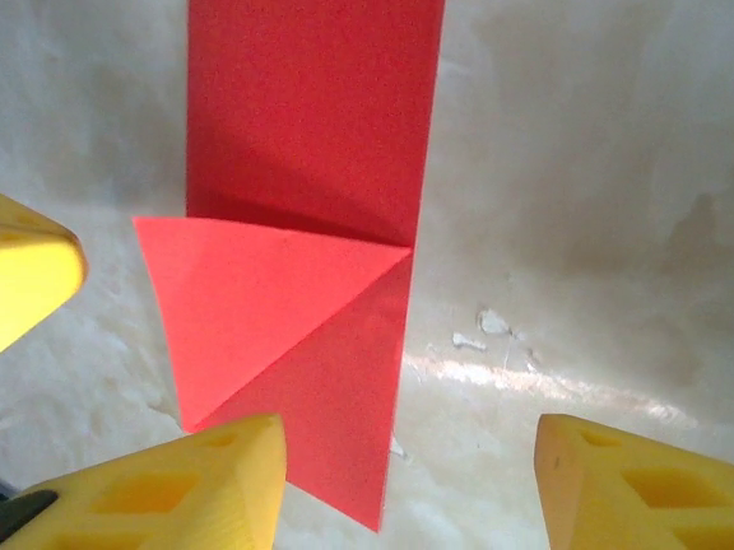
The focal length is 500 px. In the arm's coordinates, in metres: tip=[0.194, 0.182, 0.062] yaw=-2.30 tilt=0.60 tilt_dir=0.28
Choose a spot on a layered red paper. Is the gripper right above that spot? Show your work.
Layered red paper: pixel (282, 275)
Spot straight below the gripper: (506, 353)
Gap right in the picture ≈ -0.076 m
Gap up in the picture ≈ 0.016 m
Picture right, in the arm's axes = (cos(yaw), sin(yaw)) = (cos(-2.30), sin(-2.30)) = (-0.666, -0.746)
Picture up, in the arm's axes = (-sin(yaw), cos(yaw)) = (0.746, -0.666)
Move = gap right × picture right + gap up × picture up = -0.076 × (-0.666, -0.746) + 0.016 × (0.746, -0.666) = (0.063, 0.046) m
Goal = tip + move = (0.194, 0.182) + (0.063, 0.046) = (0.257, 0.228) m
Distance to move = √(0.063² + 0.046²) = 0.078 m
Lined up (within 0.02 m)? 0.078 ≥ 0.02, so no
